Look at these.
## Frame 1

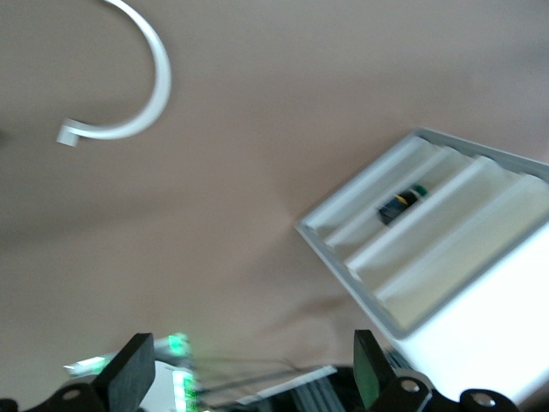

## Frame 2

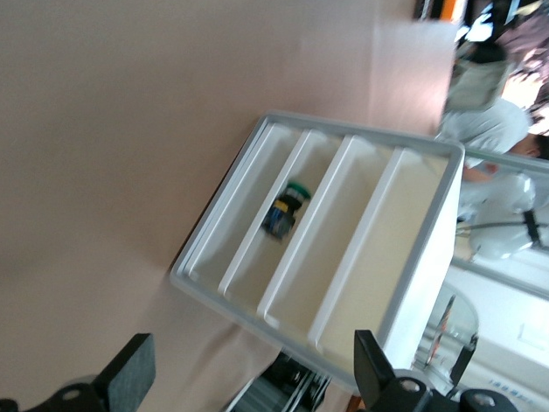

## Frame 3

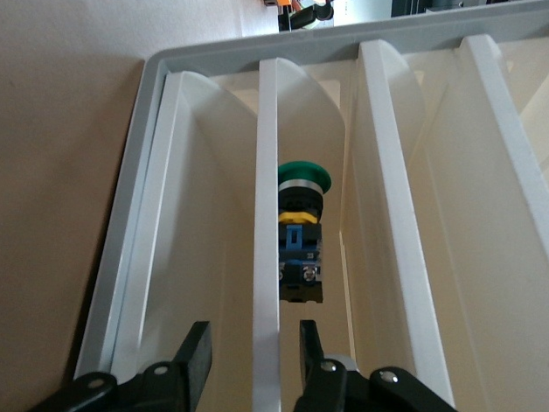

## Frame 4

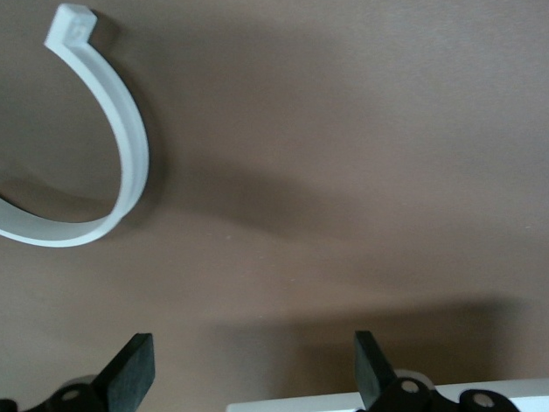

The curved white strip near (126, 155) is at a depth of 0.217 m.
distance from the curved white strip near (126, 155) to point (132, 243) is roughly 0.090 m
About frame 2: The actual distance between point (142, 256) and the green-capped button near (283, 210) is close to 0.187 m.
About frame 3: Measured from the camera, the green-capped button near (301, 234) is 0.179 m away.
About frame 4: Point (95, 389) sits 0.112 m from the camera.
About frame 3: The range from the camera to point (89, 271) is 0.168 m.
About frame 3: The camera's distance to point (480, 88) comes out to 0.199 m.
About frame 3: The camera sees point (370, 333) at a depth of 0.227 m.
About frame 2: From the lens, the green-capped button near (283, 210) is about 0.445 m away.
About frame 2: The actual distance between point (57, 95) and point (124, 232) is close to 0.160 m.
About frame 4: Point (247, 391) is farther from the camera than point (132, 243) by 0.073 m.
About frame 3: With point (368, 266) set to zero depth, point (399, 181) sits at -0.046 m.
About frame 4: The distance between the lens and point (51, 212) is 0.270 m.
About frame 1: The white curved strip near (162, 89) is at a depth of 0.426 m.
